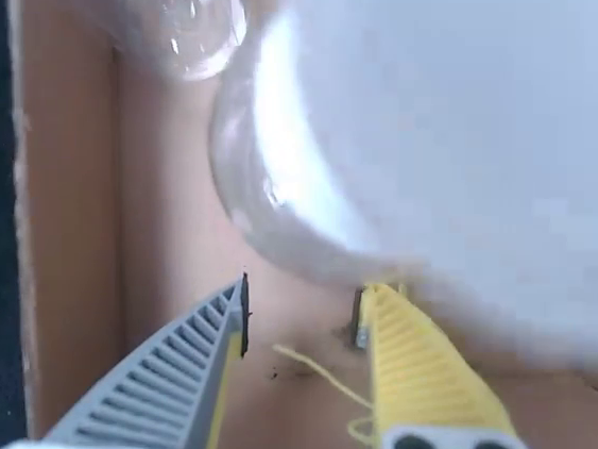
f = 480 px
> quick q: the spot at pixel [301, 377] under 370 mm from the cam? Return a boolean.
true
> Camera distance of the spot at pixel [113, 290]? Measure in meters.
around 0.156 m
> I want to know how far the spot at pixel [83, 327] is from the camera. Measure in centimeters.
around 13.5 cm
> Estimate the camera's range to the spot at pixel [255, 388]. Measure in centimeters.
around 15.8 cm
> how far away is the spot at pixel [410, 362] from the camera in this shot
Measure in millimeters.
around 98 mm
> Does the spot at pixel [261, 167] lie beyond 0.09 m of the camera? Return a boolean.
true
